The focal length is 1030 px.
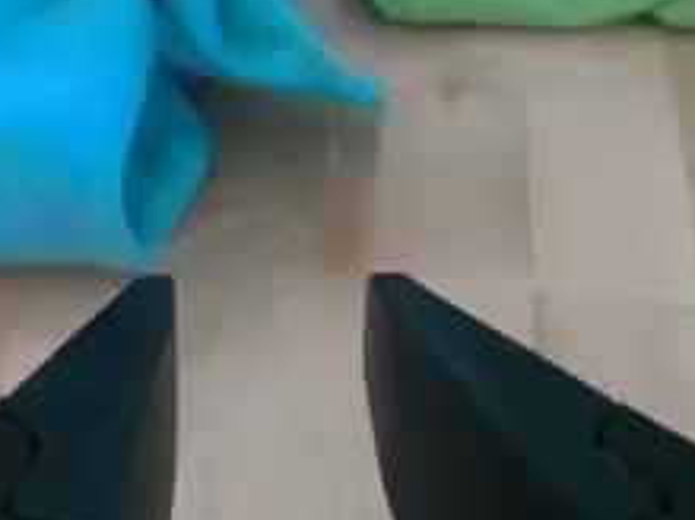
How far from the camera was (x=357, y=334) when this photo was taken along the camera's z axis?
29.1cm

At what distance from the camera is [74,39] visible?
27.8cm

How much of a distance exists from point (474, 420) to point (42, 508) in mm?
33

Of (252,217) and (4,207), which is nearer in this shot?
(4,207)

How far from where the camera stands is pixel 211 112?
1.120 ft

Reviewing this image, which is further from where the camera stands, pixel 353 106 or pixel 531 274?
pixel 353 106

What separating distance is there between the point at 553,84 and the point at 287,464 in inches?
6.72

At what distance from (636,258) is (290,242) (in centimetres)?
10.0

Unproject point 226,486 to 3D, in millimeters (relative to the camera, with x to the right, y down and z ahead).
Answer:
(-31, 56, 259)

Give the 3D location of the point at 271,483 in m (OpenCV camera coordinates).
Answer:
(-0.020, 0.055, 0.261)

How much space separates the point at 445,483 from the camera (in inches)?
3.41

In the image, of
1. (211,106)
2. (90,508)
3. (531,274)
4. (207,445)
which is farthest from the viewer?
(211,106)

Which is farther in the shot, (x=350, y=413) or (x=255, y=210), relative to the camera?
(x=255, y=210)

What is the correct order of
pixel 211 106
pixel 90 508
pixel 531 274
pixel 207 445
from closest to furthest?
pixel 90 508
pixel 207 445
pixel 531 274
pixel 211 106

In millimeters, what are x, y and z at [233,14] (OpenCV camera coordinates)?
(-34, -72, 295)

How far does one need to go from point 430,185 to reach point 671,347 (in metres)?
0.082

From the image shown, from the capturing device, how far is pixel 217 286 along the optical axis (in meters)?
0.296

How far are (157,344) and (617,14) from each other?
0.324 m

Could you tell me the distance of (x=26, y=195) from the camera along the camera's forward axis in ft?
0.879

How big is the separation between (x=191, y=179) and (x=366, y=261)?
5.7 centimetres

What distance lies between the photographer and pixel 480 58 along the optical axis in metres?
0.368

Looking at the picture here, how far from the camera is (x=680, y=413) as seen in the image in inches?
11.19

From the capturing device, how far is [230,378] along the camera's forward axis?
0.912ft
